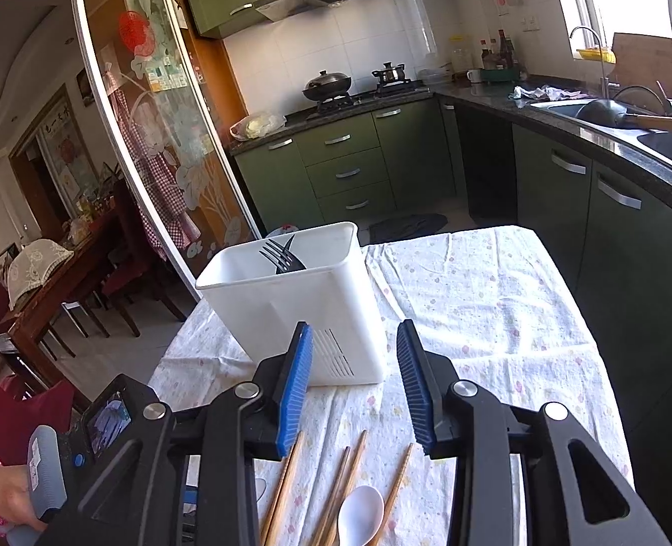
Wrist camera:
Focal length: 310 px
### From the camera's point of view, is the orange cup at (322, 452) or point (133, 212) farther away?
I don't see the orange cup anywhere in the frame.

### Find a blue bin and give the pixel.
I'd need a view that shows the blue bin, and this one doesn't.

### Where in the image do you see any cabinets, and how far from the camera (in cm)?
(348, 166), 179.8 centimetres

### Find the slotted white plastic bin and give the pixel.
(297, 312)

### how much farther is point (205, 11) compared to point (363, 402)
102.8 centimetres

